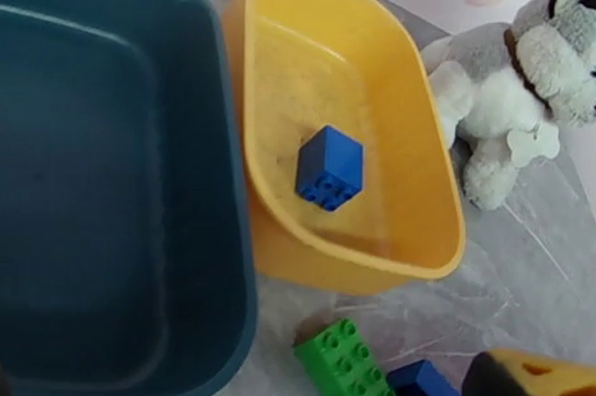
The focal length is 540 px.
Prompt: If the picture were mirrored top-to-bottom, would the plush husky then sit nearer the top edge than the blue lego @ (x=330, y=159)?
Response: No

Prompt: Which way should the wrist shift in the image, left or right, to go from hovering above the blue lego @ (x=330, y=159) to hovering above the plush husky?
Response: Right

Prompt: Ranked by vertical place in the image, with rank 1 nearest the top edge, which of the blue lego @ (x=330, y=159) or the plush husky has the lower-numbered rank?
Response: The plush husky

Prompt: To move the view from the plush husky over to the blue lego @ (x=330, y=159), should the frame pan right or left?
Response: Left

